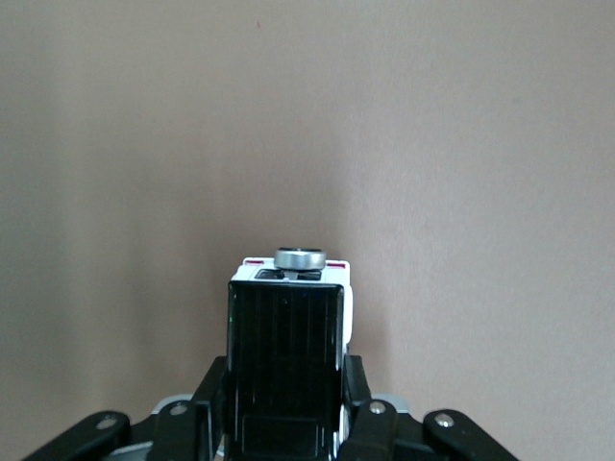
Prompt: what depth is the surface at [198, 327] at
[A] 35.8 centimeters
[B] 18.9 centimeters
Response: B

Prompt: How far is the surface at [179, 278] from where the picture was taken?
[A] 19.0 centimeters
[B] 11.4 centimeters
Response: A

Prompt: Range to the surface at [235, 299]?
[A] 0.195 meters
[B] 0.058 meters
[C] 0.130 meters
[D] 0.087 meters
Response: C

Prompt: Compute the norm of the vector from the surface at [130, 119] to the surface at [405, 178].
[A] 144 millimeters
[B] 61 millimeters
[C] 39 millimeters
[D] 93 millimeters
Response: A

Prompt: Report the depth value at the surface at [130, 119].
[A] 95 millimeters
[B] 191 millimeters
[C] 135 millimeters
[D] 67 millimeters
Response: B

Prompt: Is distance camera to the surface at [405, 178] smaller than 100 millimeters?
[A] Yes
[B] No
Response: B

